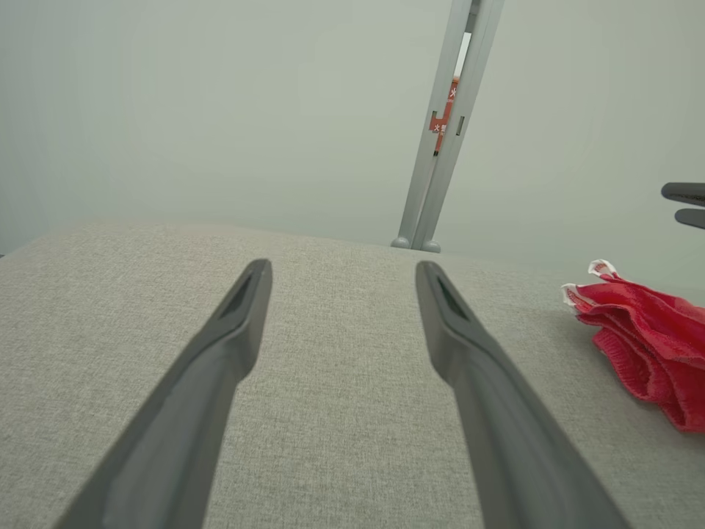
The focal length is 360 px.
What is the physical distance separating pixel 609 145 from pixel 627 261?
295mm

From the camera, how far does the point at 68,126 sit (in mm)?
637

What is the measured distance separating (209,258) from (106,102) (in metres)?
0.500

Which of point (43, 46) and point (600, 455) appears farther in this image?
point (43, 46)

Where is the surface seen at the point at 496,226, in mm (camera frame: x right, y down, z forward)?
(307, -82, 783)

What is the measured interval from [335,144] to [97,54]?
45.1 cm

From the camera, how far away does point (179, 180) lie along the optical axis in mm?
702

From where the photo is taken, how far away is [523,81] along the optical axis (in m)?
0.635

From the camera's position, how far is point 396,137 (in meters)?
0.677

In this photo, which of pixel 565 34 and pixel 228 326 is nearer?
pixel 228 326

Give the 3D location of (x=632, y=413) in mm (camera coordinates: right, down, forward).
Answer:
(203, 108, 267)

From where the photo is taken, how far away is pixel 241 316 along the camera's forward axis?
0.082 meters

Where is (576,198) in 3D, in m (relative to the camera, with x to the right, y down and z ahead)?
(0.460, -0.137, 0.752)

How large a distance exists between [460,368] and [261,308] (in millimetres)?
49

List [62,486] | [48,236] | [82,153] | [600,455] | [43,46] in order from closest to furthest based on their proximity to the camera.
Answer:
[62,486] → [600,455] → [48,236] → [43,46] → [82,153]

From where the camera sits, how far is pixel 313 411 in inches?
8.92

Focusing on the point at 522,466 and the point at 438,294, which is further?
the point at 438,294

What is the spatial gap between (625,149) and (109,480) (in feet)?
2.952

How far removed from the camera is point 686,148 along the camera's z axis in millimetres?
708

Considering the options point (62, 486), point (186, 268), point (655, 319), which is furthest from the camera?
point (186, 268)

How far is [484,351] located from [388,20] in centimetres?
65.7

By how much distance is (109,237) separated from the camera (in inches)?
14.85

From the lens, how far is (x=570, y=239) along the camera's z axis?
0.804m
